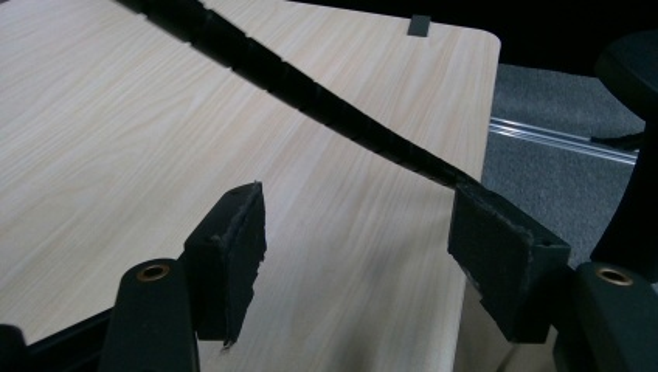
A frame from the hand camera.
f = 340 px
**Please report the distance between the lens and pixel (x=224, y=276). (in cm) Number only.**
7.0

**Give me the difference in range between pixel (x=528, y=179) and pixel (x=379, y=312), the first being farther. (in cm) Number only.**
87.7

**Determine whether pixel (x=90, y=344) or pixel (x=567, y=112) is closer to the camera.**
pixel (x=90, y=344)

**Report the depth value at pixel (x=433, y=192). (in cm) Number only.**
21.3

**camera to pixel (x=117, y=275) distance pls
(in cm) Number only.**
18.1

